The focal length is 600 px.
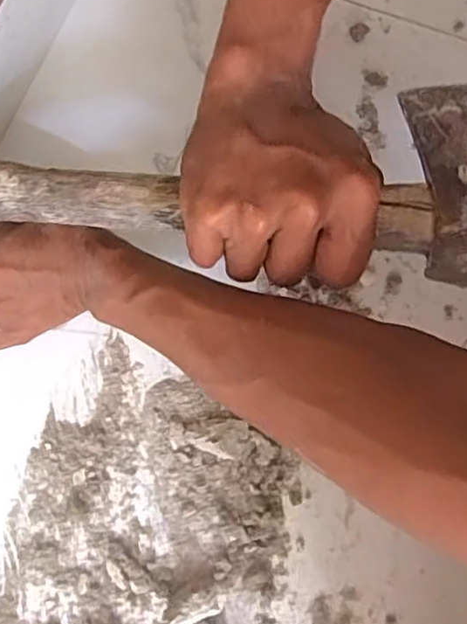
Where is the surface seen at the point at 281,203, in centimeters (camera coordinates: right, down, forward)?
(1.9, -4.9, 26.8)

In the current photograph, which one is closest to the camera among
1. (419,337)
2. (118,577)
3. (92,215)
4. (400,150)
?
(419,337)

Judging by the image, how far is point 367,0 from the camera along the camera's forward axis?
0.479 m

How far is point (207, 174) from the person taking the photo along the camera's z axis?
27.9 centimetres

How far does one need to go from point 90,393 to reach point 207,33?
28.4 cm

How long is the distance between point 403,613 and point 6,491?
0.246 meters

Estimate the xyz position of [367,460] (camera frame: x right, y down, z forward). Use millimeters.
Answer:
(46, 52, 236)

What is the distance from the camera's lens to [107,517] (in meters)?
0.375

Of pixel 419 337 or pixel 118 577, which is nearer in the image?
pixel 419 337

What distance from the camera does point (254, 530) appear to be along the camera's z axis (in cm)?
38.4

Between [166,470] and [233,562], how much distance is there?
0.064 m

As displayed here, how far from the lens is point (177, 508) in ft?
1.254

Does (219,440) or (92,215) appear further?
(219,440)

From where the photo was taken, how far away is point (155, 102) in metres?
0.437

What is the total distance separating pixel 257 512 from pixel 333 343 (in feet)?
0.517

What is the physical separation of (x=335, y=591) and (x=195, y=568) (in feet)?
0.275

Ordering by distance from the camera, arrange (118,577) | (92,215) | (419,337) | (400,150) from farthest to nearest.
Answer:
(400,150)
(118,577)
(92,215)
(419,337)

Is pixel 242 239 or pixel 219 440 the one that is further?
pixel 219 440

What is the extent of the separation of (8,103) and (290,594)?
1.192 feet

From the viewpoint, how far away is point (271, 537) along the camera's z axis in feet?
1.267

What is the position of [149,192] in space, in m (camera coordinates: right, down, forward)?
(-0.045, -0.063, 0.307)

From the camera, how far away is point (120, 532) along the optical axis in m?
0.374

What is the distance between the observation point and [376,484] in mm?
237
